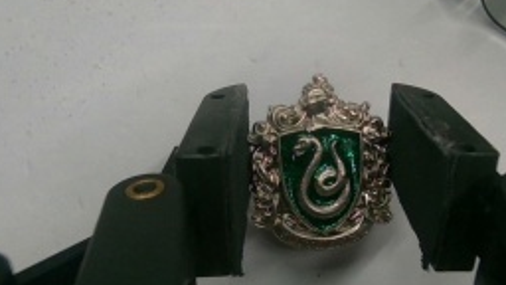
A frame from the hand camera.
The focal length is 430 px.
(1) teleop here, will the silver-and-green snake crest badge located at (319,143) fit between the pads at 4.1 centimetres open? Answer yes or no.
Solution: yes
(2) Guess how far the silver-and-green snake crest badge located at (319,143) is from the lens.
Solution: Depth: 0.091 metres.
